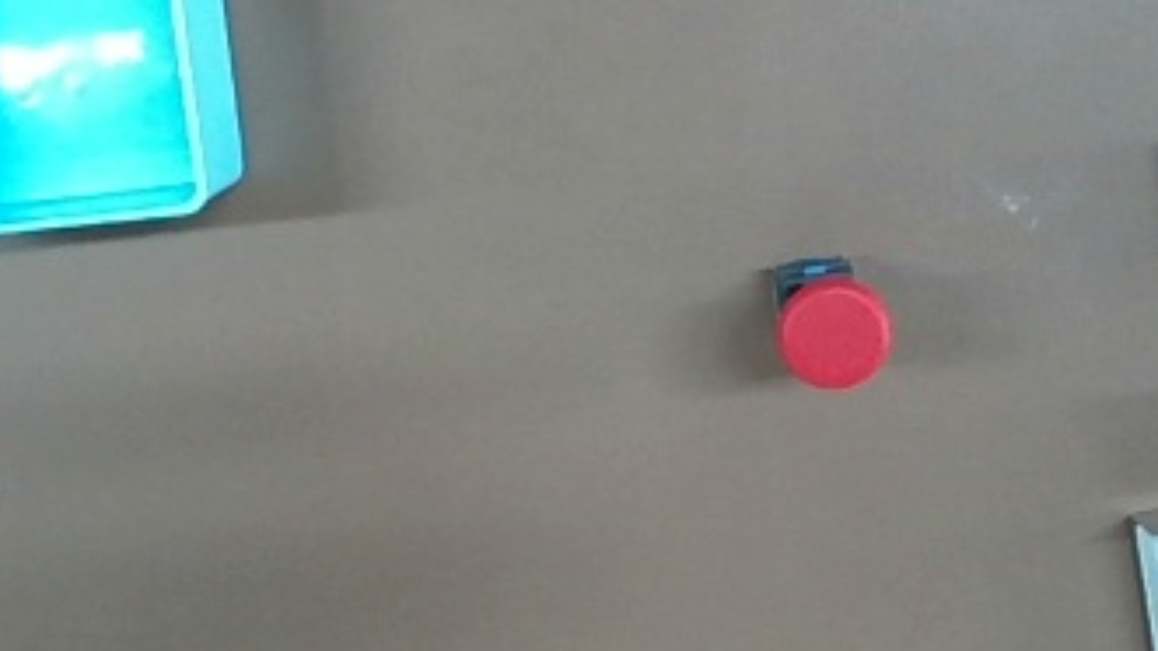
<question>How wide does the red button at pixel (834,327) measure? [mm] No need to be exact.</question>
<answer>38</answer>
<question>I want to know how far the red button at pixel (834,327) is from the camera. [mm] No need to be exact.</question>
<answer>464</answer>
